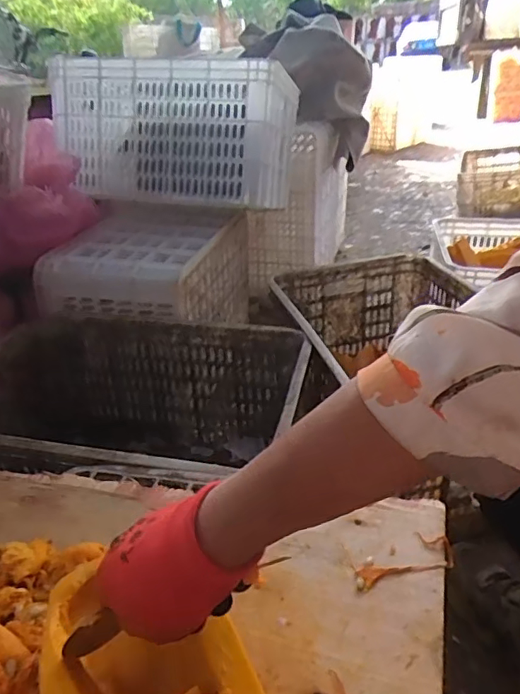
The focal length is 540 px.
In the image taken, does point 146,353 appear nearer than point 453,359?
No

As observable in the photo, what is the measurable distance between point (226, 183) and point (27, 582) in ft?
2.784

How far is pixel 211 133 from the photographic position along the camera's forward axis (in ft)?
3.574

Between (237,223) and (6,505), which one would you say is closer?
(6,505)

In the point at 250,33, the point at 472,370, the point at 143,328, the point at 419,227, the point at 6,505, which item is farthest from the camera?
the point at 419,227

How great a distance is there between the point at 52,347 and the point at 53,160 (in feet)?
1.248

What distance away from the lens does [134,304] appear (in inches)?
37.65

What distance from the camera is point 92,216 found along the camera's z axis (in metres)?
1.074

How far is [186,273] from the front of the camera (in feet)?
3.071

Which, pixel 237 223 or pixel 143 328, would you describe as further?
pixel 237 223

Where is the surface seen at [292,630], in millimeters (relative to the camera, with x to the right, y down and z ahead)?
(26, 225, 427)

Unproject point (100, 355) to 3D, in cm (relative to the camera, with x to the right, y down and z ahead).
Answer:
(-28.1, 1.6, 94.7)

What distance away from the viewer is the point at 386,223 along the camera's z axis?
2.300m

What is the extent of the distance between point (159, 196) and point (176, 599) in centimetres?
96.8

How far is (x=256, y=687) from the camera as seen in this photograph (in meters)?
0.315

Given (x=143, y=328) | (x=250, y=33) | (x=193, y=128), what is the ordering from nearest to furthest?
(x=143, y=328)
(x=193, y=128)
(x=250, y=33)

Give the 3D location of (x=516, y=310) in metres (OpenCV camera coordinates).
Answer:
(0.120, -0.017, 0.250)

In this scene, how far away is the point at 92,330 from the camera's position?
0.919 meters

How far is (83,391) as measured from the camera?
1.015 metres

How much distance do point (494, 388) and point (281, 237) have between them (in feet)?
4.329

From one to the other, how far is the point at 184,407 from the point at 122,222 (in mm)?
417

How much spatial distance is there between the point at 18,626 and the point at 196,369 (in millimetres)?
559

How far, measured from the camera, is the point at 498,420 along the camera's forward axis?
25.7 cm
